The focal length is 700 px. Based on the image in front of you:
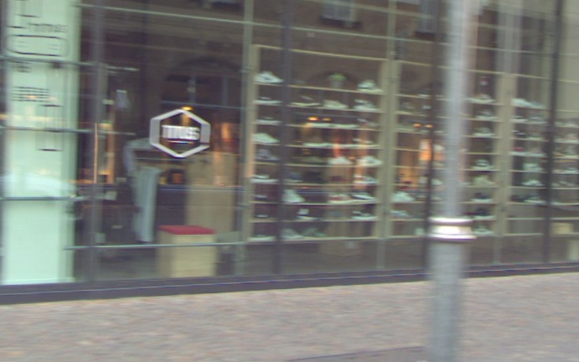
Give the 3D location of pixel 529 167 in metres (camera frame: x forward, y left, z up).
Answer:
(9.63, -3.09, 0.16)

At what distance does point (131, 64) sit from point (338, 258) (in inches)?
436

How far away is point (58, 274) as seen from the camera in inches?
258

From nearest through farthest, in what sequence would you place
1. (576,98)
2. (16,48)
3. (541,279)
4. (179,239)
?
(16,48), (179,239), (541,279), (576,98)

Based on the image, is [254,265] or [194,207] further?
[194,207]

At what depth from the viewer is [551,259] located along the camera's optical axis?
31.9 ft

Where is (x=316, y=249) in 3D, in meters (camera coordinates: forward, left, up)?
(9.83, -0.34, -0.91)

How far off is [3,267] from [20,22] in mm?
2222

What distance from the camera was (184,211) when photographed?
851 centimetres

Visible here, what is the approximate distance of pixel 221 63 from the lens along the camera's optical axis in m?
18.4

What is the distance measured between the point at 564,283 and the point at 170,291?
15.3 ft

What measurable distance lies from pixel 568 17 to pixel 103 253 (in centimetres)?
738

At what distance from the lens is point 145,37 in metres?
16.9

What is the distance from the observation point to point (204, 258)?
722 cm

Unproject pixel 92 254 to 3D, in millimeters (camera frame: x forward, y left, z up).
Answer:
(6457, 1886, -671)

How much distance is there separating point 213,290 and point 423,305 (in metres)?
2.04

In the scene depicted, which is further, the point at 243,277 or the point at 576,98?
the point at 576,98

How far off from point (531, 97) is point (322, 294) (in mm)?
4221

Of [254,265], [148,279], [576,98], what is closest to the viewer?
[148,279]

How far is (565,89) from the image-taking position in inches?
430

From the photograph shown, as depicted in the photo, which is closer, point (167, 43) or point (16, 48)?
point (16, 48)

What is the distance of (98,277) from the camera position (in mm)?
6698

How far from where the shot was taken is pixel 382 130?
8275 millimetres
